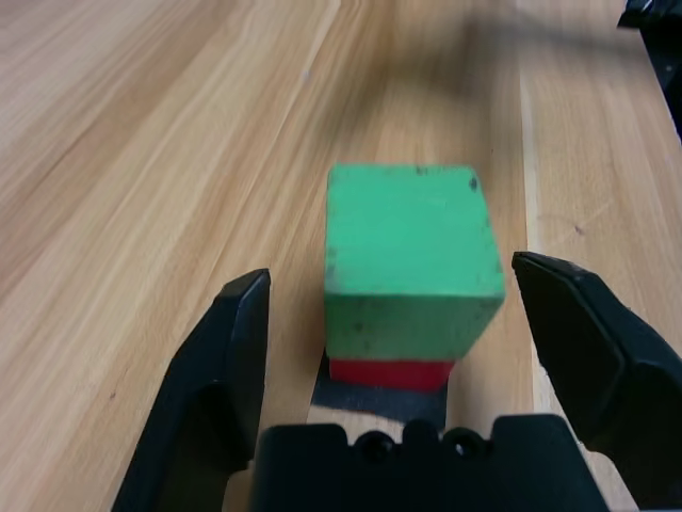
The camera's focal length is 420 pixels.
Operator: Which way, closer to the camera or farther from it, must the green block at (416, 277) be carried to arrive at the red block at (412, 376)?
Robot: Farther.
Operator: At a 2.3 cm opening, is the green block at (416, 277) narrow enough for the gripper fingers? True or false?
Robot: False.
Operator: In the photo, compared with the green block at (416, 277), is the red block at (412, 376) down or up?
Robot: Down.
